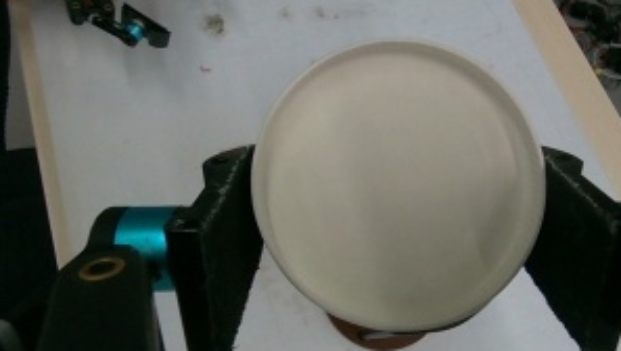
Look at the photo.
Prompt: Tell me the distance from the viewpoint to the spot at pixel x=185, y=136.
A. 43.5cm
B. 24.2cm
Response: A.

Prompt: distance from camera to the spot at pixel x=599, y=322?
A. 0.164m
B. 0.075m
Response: B.

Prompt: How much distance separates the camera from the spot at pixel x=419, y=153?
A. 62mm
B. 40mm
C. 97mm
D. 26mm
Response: C.

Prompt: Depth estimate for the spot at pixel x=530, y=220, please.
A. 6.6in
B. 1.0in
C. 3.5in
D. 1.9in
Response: C.

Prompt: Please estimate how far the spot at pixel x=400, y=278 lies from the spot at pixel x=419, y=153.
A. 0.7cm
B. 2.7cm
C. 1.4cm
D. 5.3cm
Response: B.

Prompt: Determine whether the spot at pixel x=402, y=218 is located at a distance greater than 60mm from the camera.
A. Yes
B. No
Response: A.

